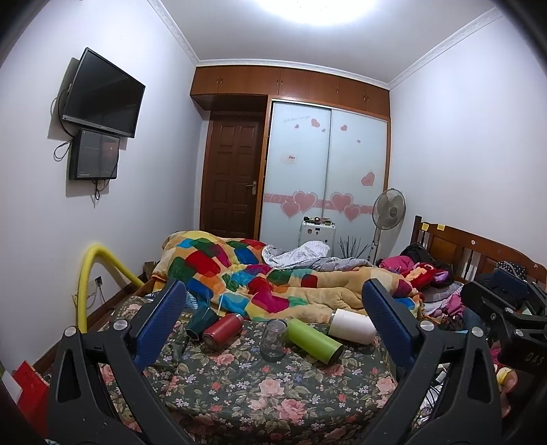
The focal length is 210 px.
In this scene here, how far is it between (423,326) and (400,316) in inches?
0.50

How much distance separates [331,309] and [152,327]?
2.932 feet

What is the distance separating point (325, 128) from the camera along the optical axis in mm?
2256

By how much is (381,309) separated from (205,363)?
1.576 ft

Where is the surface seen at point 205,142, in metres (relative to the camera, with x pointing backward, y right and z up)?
(-2.859, -1.024, 1.158)

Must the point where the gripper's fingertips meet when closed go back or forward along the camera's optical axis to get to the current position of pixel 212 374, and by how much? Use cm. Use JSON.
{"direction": "forward", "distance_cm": 23.6}

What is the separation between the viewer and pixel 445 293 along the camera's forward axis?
36.97 inches

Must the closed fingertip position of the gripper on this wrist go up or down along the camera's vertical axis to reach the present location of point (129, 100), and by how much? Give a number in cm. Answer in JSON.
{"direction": "up", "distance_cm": 88.6}

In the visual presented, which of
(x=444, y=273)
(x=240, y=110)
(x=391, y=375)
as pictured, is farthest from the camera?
(x=240, y=110)

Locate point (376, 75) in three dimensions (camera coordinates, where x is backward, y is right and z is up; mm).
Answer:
(-1911, 1272, 1800)

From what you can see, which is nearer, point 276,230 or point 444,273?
point 444,273

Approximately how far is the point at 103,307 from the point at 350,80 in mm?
3420

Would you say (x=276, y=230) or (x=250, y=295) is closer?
(x=250, y=295)

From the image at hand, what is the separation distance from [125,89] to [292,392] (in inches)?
69.21

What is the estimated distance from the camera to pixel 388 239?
222.1cm

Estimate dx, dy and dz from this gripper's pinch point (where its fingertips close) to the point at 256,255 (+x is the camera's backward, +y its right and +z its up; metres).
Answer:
(-1.169, -0.112, -0.183)

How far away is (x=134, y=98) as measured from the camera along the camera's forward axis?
3.558 ft

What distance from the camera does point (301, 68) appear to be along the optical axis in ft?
6.79

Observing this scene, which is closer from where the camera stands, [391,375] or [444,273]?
[391,375]

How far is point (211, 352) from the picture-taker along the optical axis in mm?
439

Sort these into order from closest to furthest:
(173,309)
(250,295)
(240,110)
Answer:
(173,309) → (250,295) → (240,110)

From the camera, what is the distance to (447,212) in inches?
48.70

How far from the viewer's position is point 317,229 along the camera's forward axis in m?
2.10

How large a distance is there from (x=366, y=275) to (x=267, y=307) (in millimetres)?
482

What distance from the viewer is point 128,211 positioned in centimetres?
139.9

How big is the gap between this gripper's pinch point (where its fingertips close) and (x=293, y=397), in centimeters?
39.2

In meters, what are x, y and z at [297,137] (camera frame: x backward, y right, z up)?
(-2.286, 0.265, 0.957)
